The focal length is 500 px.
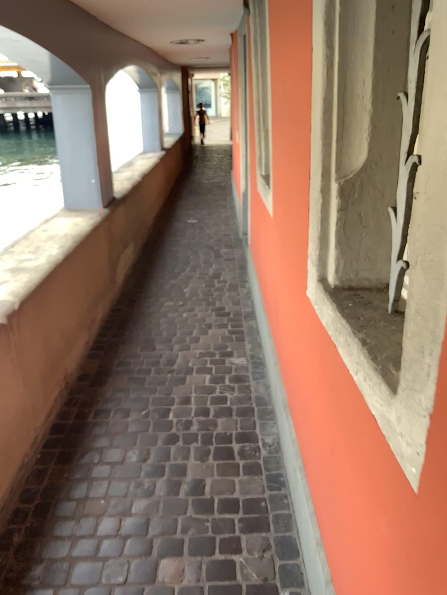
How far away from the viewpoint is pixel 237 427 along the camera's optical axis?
92.0 inches

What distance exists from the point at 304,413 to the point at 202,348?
142cm

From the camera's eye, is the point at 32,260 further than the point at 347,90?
Yes

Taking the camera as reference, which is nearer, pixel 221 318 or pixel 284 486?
pixel 284 486

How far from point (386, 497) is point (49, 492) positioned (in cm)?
158

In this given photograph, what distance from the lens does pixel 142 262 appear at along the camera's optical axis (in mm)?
4590

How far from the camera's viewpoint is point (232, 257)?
465 cm

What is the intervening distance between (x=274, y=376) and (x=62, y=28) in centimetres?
231

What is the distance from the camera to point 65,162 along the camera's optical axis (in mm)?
3750

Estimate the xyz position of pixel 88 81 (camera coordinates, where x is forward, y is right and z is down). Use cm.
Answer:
(344, -92, -144)

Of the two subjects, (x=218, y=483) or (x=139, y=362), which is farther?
(x=139, y=362)

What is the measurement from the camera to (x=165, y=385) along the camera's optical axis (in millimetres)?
2680

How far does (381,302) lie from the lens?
1.23m

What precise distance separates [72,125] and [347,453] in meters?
3.25

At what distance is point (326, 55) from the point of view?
1.21m

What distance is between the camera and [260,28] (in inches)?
99.9

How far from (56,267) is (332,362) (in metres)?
1.82

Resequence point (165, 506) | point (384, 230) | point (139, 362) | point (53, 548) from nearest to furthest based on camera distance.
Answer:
1. point (384, 230)
2. point (53, 548)
3. point (165, 506)
4. point (139, 362)

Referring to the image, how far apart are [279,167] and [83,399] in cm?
161

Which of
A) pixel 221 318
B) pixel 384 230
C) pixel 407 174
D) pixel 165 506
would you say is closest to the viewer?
pixel 407 174

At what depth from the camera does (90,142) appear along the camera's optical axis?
3654 millimetres

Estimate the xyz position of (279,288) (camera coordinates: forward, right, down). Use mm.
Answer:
(1944, 220, -11)

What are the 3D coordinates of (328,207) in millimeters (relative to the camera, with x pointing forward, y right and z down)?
(1299, 274, -218)
